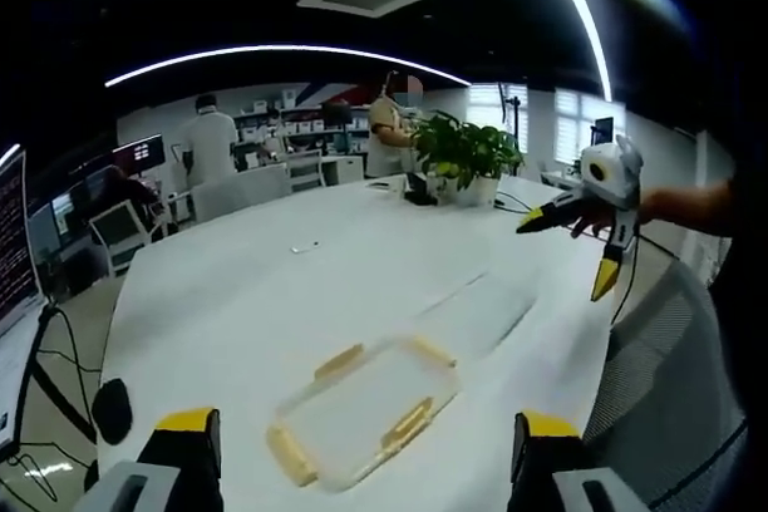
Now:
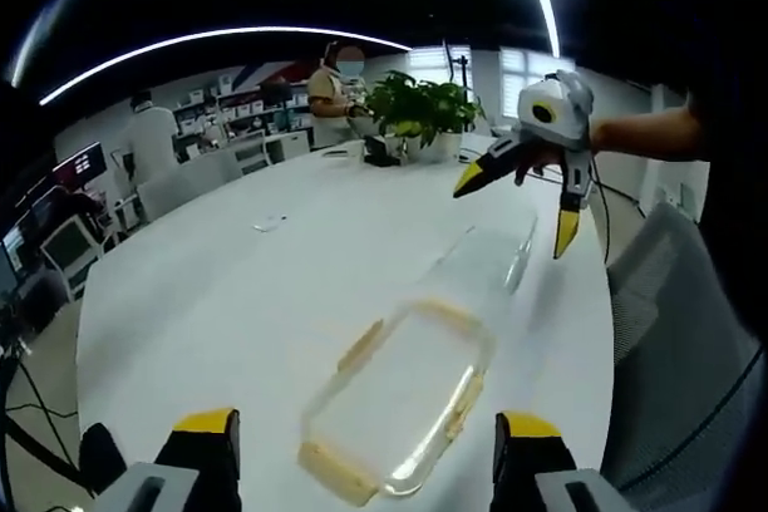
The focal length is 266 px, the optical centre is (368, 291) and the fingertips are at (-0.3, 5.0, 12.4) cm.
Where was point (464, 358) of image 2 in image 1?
[425, 391]
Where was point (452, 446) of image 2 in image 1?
[391, 460]
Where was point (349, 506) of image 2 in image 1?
[293, 484]
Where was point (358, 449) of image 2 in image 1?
[313, 443]
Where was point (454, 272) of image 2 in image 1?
[446, 317]
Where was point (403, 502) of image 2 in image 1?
[335, 494]
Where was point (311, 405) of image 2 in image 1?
[286, 404]
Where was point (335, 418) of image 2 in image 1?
[303, 417]
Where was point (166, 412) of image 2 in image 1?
[173, 388]
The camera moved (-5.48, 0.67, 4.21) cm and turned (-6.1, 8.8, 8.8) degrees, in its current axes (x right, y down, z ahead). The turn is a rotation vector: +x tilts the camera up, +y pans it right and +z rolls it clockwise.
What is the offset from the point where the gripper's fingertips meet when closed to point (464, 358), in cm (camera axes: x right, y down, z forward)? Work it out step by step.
Match in image 1: (425, 391)
Lens distortion: small
With the camera's turn undone = (425, 391) rotated by (6.1, -8.8, -8.8) degrees = (394, 352)
Shift in x = 394 - 464 = -70 px
Pixels from centre = 394 - 368 = 26 px
Depth = (focal length * move right - pixels from centre * move ahead) / shift = (266 * (-5.48) - 26 * 4.21) / (-70) = (-1457.68 - 109.46) / (-70) = -1567.14 / (-70) = 22.4 cm
Right of the camera ~ 8.7 cm
Down from the camera ~ 6.0 cm
Offset = (right, down, depth) - fingertips = (8.7, 6.0, 22.4) - (-0.3, 5.0, 12.4) = (9.0, 1.0, 10.0) cm
If I closed now, would that point be between the fingertips? no
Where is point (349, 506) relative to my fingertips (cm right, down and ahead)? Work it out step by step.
Match in image 1: (293, 484)
Lens distortion: too large to triangulate
Depth ~ 13.7 cm
Right of the camera ~ -1.3 cm
Down from the camera ~ 14.6 cm
Offset = (right, down, depth) - fingertips = (-1.3, 14.6, 13.7) - (-0.3, 5.0, 12.4) = (-1.0, 9.6, 1.3) cm
If I closed now, would that point be between the fingertips? no
